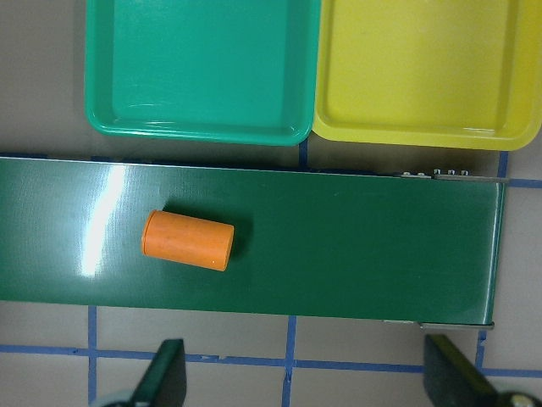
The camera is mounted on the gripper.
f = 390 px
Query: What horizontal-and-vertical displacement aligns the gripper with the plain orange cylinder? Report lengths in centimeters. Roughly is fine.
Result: 10 left and 0 up
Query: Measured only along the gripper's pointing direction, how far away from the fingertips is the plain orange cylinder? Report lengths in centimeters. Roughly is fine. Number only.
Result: 22
